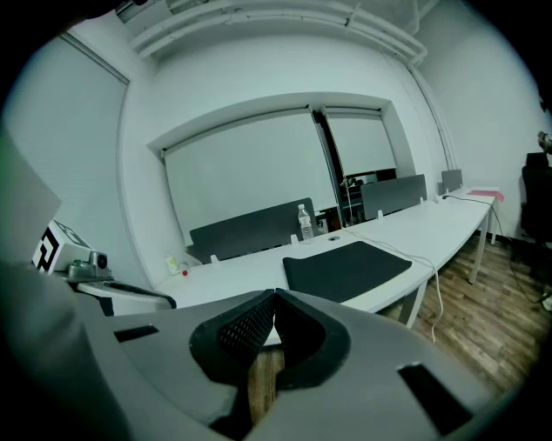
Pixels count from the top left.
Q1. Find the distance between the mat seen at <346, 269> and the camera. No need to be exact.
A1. 0.39 metres

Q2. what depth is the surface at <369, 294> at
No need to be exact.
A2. 0.26 metres

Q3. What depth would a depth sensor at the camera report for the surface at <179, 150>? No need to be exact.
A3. 0.85 metres

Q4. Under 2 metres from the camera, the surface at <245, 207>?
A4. yes

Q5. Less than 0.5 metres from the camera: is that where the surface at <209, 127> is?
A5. no

